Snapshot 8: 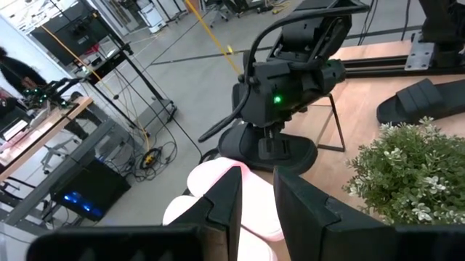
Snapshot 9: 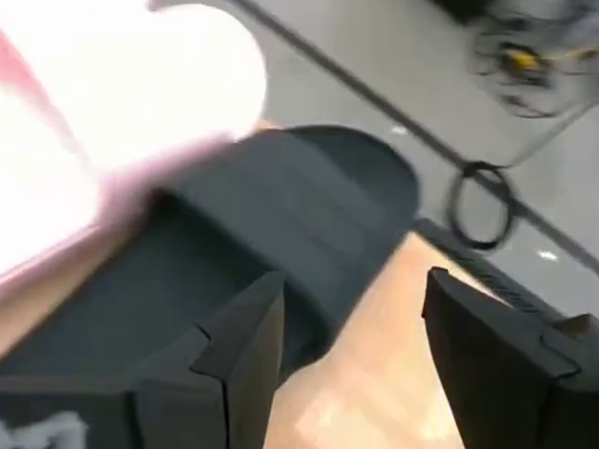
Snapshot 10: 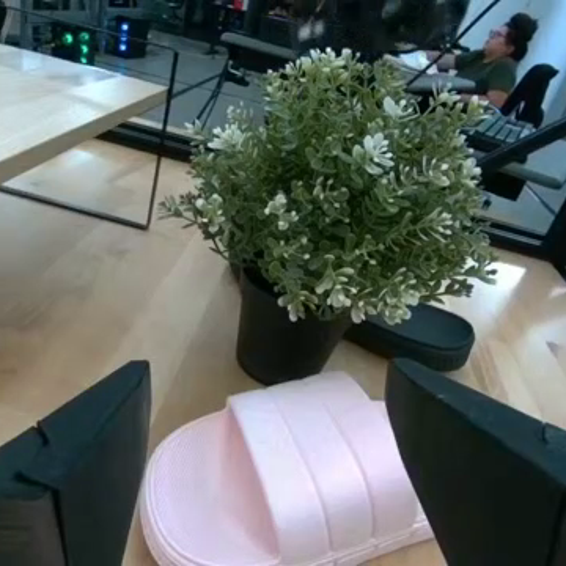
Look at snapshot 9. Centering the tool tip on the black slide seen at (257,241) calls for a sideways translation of 3.2 cm left.
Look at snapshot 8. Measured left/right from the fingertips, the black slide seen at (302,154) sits 10.4 cm right.
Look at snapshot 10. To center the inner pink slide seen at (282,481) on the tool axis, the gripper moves 1.7 cm right and 10.9 cm down.
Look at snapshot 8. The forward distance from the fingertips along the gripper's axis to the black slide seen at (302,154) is 26.7 cm.
